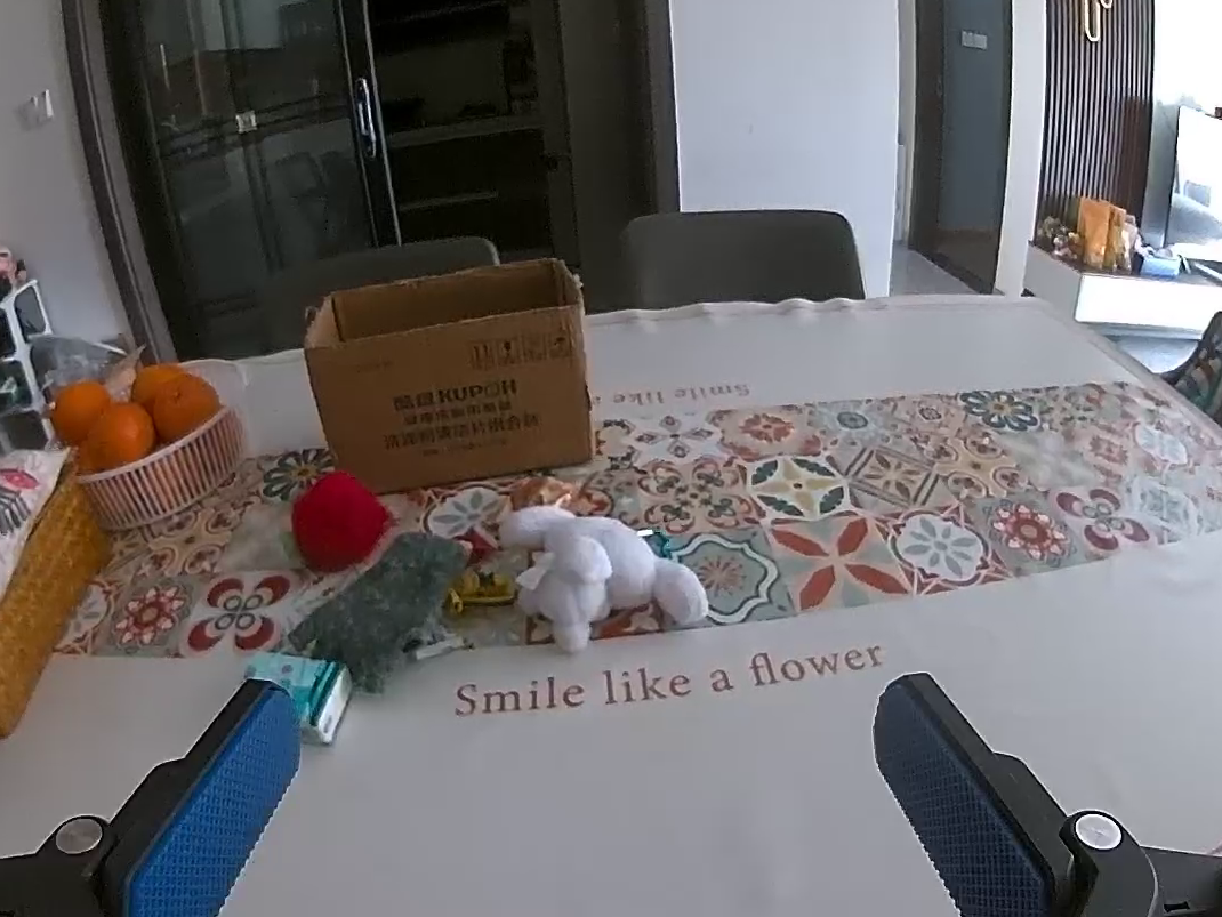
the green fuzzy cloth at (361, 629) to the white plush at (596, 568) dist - 6.2 in.
